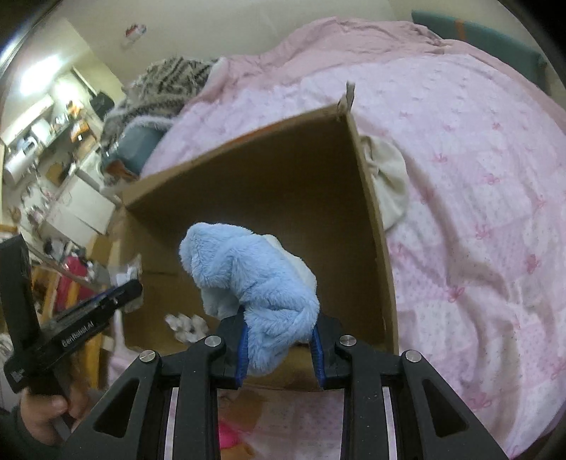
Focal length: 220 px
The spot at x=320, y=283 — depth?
0.22 m
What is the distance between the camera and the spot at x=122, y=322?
0.20 m
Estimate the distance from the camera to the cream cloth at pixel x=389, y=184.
0.24 m
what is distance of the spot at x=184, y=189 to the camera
0.22 m
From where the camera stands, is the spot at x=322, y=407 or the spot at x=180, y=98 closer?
the spot at x=322, y=407
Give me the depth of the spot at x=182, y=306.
0.29 m
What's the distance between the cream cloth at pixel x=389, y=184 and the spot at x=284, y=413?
0.29 m
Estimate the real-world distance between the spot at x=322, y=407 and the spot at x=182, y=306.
0.24 m
